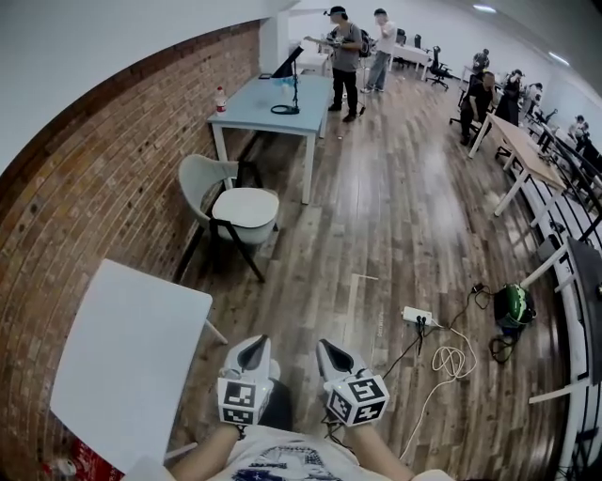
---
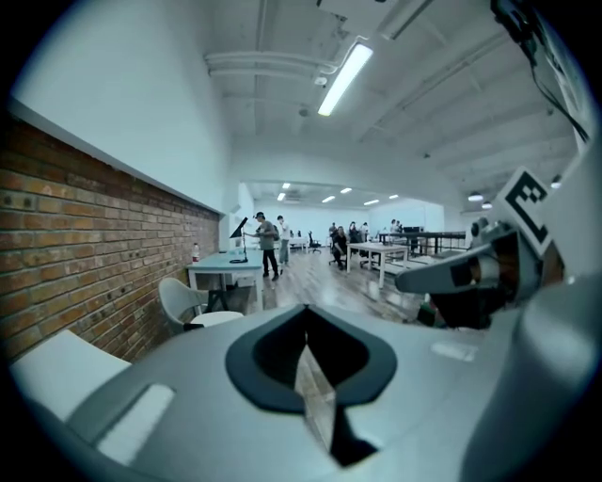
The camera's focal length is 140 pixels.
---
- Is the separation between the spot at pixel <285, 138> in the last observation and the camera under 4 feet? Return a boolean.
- False
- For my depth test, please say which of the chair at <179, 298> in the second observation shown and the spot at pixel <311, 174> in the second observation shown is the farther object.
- The spot at pixel <311, 174> in the second observation shown
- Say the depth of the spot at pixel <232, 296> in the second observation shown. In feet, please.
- 7.0 feet
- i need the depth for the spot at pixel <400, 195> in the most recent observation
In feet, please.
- 11.6 feet
